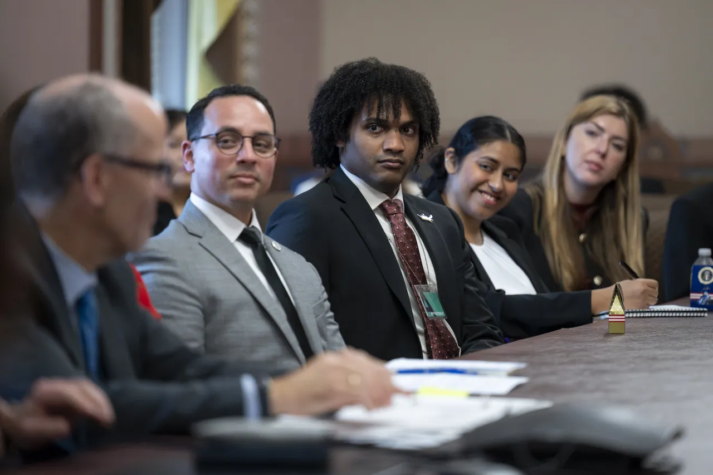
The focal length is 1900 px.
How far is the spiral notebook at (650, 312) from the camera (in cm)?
554.3
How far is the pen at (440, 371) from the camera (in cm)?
309.0
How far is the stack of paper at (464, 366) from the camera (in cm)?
312.7
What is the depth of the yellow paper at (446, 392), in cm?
268.6
